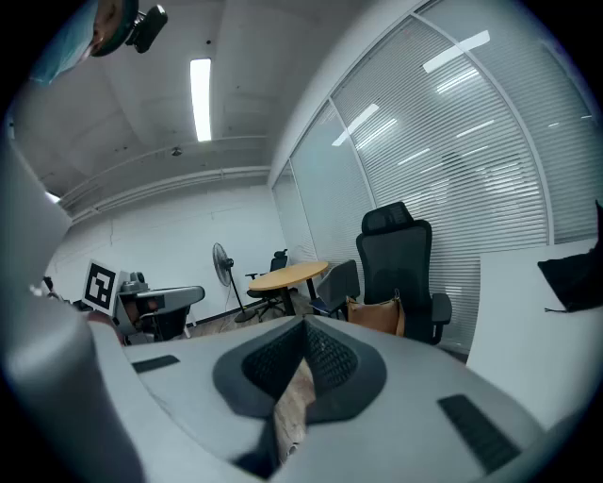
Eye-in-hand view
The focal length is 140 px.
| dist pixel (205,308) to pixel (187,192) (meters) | 2.4 |
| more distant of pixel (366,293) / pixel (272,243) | pixel (272,243) |
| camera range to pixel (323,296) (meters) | 1.1 |
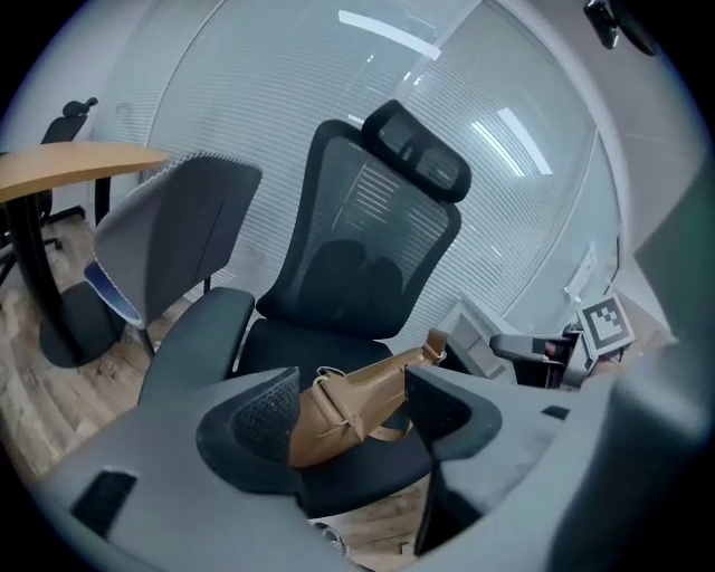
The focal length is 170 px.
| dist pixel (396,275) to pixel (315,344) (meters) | 0.3 |
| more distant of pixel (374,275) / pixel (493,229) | pixel (493,229) |
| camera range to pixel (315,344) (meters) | 0.5 |
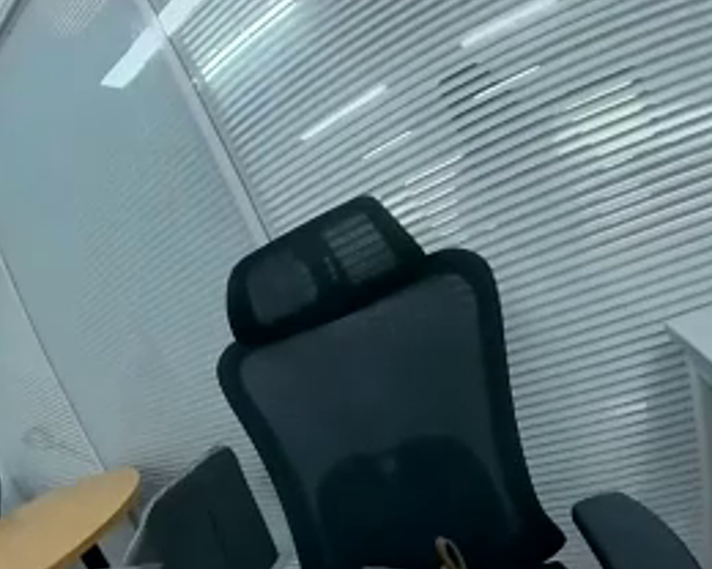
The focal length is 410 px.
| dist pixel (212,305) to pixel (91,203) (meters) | 0.5 |
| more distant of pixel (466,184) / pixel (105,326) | pixel (105,326) |
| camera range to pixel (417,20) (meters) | 0.7 |
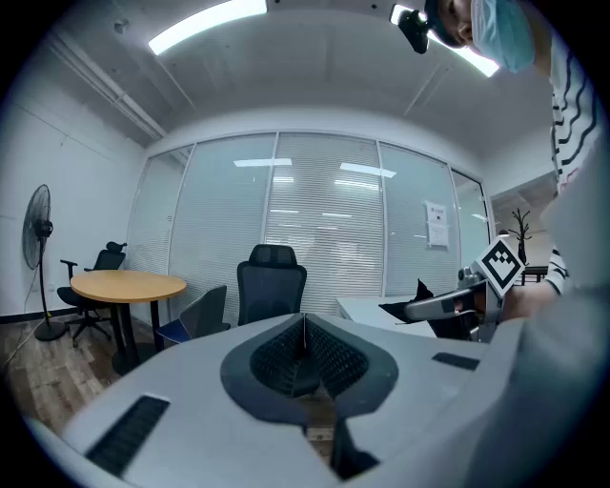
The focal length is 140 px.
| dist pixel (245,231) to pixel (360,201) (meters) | 1.1 |
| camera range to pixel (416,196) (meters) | 1.3 |
